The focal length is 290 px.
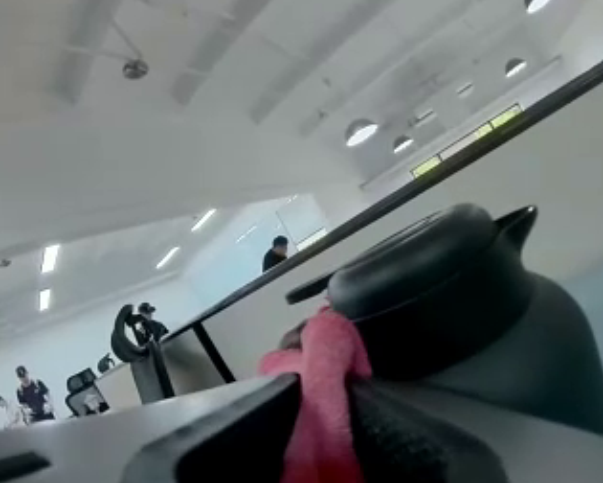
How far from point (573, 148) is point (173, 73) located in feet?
12.30

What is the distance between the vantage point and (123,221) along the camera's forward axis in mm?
2545

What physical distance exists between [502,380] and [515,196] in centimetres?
38.1

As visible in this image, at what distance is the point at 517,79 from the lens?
4.40m

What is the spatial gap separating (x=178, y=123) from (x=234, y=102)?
3.594ft

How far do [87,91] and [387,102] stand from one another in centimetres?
516.3

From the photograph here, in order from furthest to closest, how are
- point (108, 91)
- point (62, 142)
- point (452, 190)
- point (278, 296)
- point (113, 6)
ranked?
point (108, 91) > point (62, 142) > point (113, 6) > point (278, 296) > point (452, 190)

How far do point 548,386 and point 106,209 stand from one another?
9.974ft

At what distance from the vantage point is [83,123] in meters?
2.43

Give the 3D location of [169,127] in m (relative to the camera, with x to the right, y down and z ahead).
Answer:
(-1.653, -1.392, 3.271)

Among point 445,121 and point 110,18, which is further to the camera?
point 445,121

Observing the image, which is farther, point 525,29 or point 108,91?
point 525,29

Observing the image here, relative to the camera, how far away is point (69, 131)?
2299mm

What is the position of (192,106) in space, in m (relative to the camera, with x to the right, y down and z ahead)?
(-1.547, -1.865, 3.677)

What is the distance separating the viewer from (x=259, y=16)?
266.9 centimetres

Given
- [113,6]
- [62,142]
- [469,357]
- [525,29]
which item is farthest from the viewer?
[525,29]

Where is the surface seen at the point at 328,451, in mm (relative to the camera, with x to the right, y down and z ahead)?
(8, 70, 84)

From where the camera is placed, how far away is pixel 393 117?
5607 millimetres

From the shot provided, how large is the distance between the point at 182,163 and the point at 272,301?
3.12 m

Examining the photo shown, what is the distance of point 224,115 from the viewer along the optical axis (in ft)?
13.71

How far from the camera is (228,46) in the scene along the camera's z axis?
3.00m

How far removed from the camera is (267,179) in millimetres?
4355

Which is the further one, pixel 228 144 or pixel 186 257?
pixel 186 257
